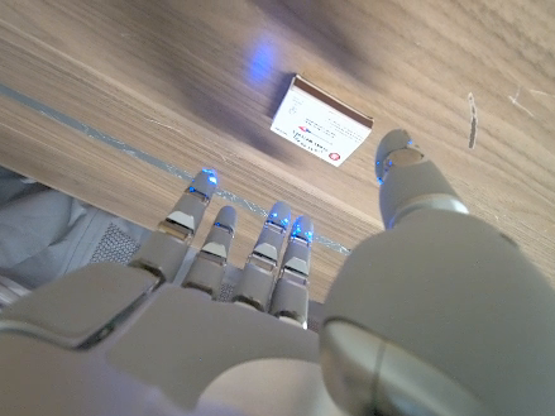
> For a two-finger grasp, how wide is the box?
~3 cm
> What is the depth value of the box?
~17 cm
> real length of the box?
~5 cm
